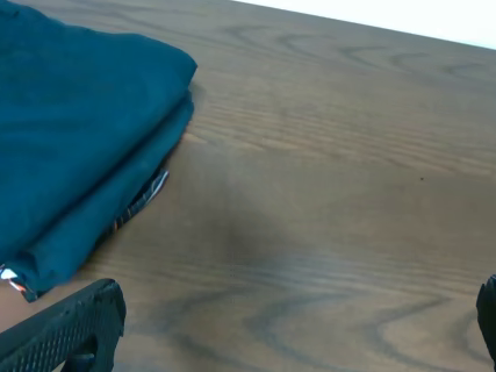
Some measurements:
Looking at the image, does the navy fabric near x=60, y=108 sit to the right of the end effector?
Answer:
No.
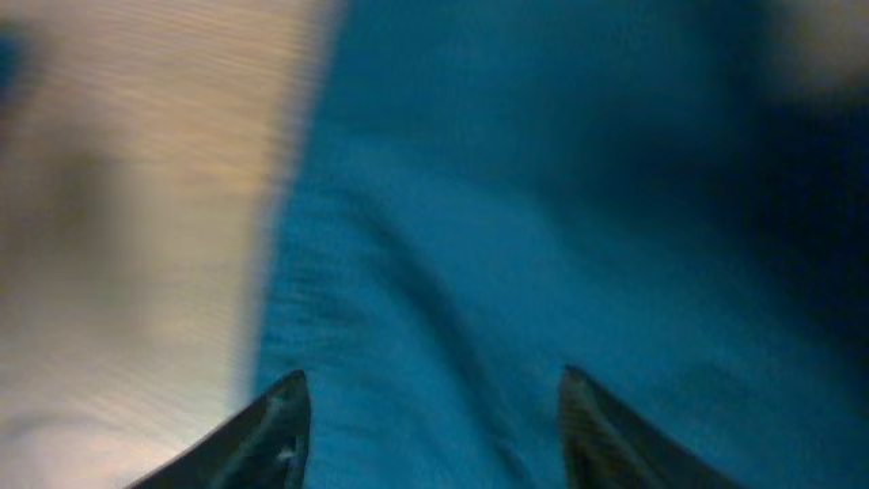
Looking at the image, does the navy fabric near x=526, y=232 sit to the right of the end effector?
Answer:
Yes.
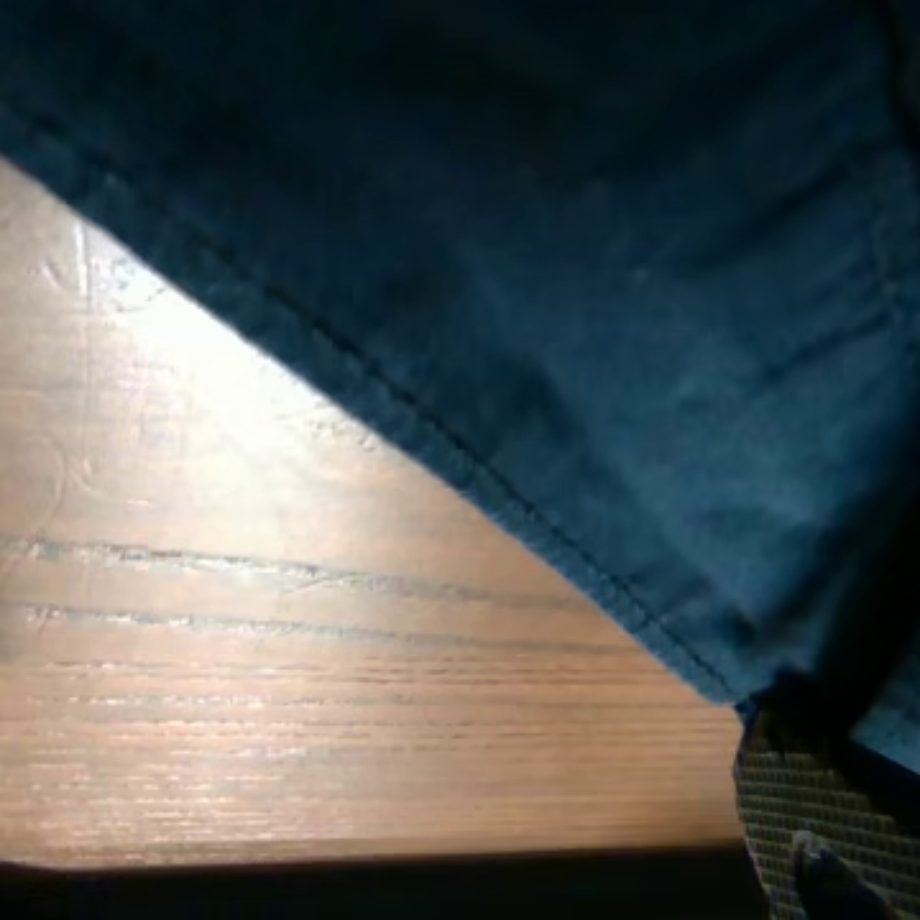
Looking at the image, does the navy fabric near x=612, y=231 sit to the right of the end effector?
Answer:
Yes.
